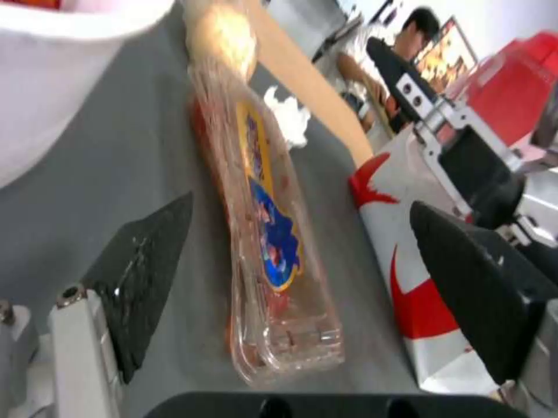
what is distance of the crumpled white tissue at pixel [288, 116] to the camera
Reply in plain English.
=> In camera coordinates, the crumpled white tissue at pixel [288, 116] has a depth of 35.1 centimetres.
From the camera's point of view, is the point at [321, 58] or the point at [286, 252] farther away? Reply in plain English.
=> Between the point at [286, 252] and the point at [321, 58], the greater distance from the camera belongs to the point at [321, 58].
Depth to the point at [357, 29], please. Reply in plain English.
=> The camera is separated from the point at [357, 29] by 199.9 centimetres.
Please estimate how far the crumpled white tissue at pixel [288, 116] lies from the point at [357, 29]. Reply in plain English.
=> Measured point to point, the crumpled white tissue at pixel [288, 116] and the point at [357, 29] are 194.2 centimetres apart.
